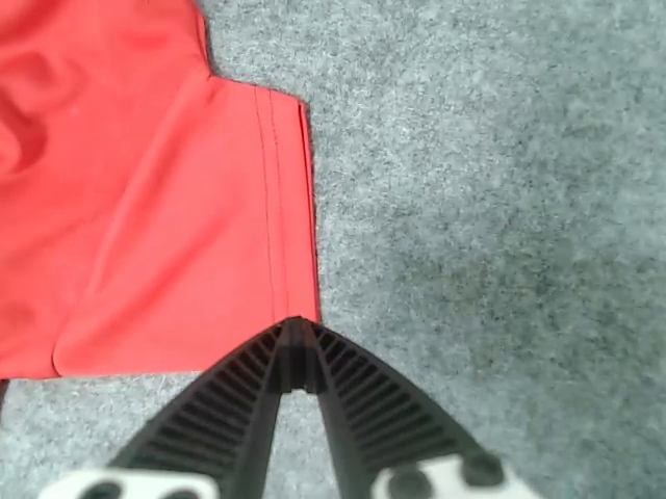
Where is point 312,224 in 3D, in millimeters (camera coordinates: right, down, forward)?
(-8, -11, 185)

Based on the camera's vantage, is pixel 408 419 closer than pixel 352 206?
Yes

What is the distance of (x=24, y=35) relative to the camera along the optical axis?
18.3cm

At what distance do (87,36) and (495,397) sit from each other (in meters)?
0.209

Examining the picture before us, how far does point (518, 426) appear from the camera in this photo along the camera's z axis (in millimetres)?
176

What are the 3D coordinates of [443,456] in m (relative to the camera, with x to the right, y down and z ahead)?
(0.019, 0.034, 0.078)

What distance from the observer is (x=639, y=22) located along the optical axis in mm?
180

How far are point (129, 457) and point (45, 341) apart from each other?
0.131 meters

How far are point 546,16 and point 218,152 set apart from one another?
139 mm

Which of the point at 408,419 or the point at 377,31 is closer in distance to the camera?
the point at 408,419

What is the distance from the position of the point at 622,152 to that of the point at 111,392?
0.725ft

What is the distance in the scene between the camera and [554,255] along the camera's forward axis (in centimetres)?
17.9

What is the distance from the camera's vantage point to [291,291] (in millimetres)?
183

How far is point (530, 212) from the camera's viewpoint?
0.180 meters

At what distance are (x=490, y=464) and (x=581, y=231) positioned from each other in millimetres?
130

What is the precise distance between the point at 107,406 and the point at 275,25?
169 millimetres

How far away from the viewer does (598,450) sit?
0.570 feet

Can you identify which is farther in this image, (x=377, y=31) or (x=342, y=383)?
(x=377, y=31)

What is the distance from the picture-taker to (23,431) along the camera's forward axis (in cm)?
19.3

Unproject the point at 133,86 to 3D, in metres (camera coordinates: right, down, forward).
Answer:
(-0.080, -0.066, 0.189)

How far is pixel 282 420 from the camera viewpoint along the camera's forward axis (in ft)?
0.601
